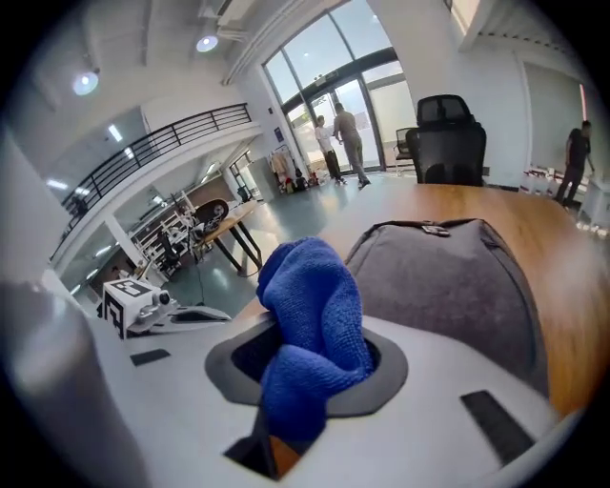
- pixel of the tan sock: not in frame
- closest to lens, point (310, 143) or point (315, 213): point (315, 213)
